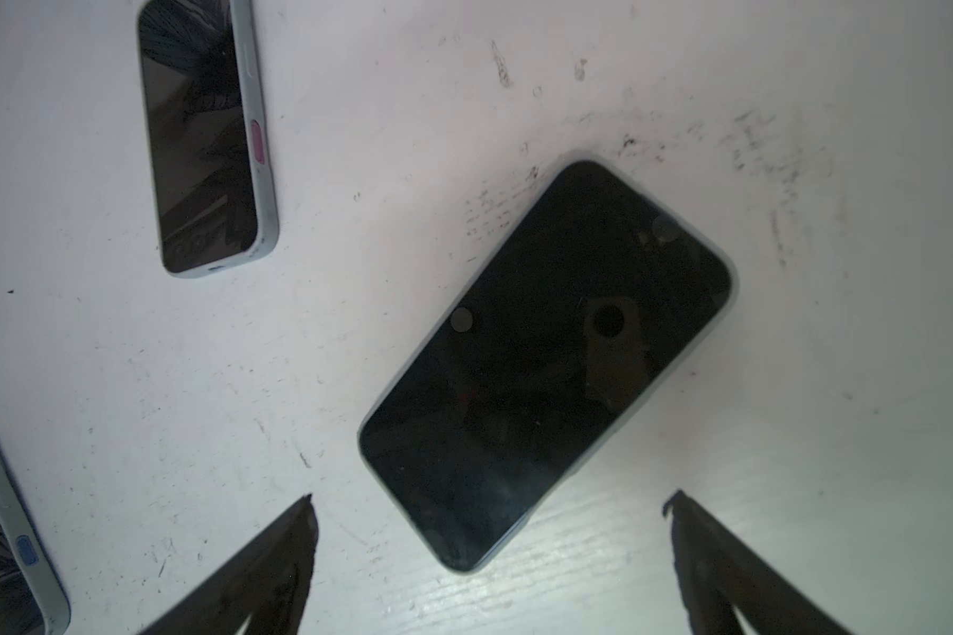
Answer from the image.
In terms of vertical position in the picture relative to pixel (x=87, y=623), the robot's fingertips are further up.
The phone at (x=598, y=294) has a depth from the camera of 128 millimeters.
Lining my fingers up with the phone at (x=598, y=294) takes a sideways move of 36 millimeters right.
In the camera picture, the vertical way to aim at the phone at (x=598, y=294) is up.
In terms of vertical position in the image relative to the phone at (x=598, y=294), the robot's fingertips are further down.
